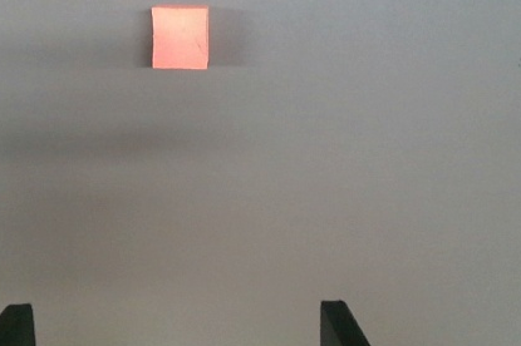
I want to know the distance between the gripper fingertips and the orange block.
407 mm
